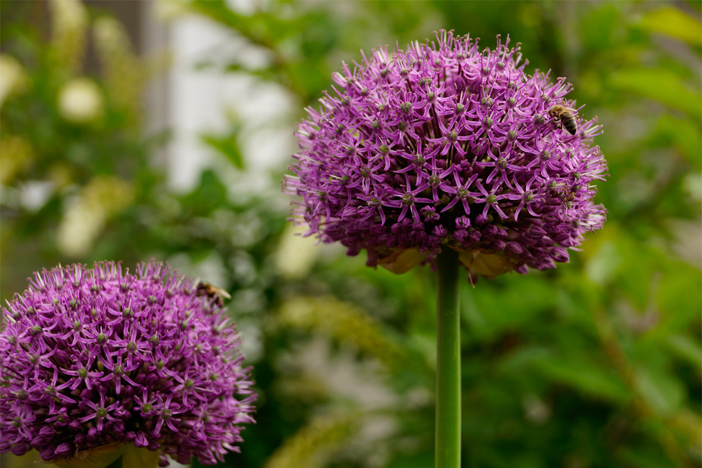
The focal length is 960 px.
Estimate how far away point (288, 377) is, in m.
0.751
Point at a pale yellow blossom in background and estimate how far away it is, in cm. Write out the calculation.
Pixel: (91, 213)
Edges: (60, 250), (120, 179)
Apparent size = sqrt((120 - 60)^2 + (250 - 179)^2) = 93 px
Physical size: about 6.3 cm
Depth = focal length * physical size / apparent size = 960 * 6.3 / 93 = 65.0 cm
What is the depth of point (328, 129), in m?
0.363
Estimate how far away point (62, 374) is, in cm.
35.2
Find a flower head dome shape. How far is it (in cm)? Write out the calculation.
Pixel: (446, 160)
Edges: (300, 143), (601, 176)
Apparent size = sqrt((601 - 300)^2 + (176 - 143)^2) = 303 px
Physical size: about 11.2 cm
Depth = focal length * physical size / apparent size = 960 * 11.2 / 303 = 35.5 cm
